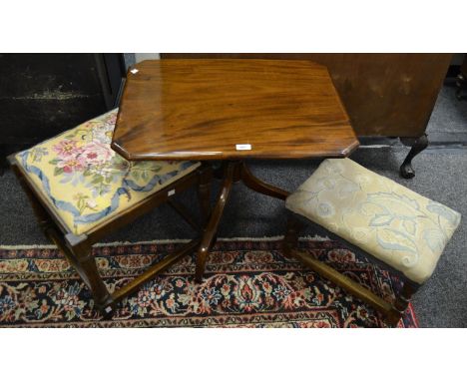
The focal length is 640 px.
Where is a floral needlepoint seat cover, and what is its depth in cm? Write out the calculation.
Location: (94, 175)
Opposite edges: (20, 165), (192, 171)
Size in pixels = √((192 - 20)² + (171 - 165)²) = 172 px
Physical size ≈ 48.6 cm
Distance from the camera = focal length × physical size / size in pixels = 640 × 48.6 / 172 = 180.8 cm
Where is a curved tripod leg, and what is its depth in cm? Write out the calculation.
Location: (214, 220)
Opposite edges: (197, 280), (233, 163)
Size in pixels = √((233 - 197)² + (280 - 163)²) = 122 px
Physical size ≈ 39.1 cm
Distance from the camera = focal length × physical size / size in pixels = 640 × 39.1 / 122 = 205.1 cm
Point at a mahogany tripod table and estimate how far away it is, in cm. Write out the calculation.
Location: (232, 119)
Opposite edges: (118, 121), (347, 119)
Size in pixels = √((347 - 118)² + (121 - 119)²) = 229 px
Physical size ≈ 63.1 cm
Distance from the camera = focal length × physical size / size in pixels = 640 × 63.1 / 229 = 176.3 cm
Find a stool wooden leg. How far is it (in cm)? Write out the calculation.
Location: (91, 275)
Opposite edges: (77, 244), (109, 312)
Size in pixels = √((109 - 77)² + (312 - 244)²) = 75 px
Physical size ≈ 21.0 cm
Distance from the camera = focal length × physical size / size in pixels = 640 × 21.0 / 75 = 179.2 cm
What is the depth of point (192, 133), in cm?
170.3
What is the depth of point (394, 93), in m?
2.162
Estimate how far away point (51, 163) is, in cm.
183.3
